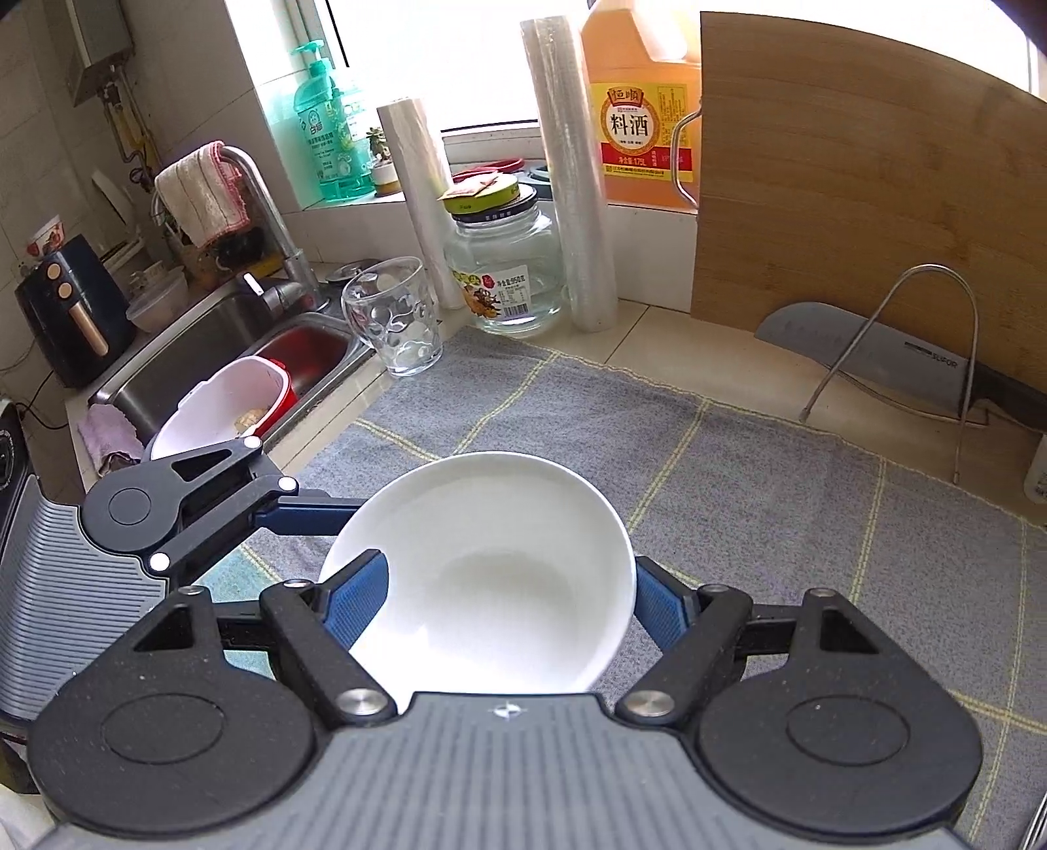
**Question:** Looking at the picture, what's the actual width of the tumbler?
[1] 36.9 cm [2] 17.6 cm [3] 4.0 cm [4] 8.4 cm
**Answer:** 4

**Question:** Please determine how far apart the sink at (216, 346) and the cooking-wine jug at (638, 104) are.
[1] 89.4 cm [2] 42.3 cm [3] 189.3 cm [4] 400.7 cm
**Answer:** 1

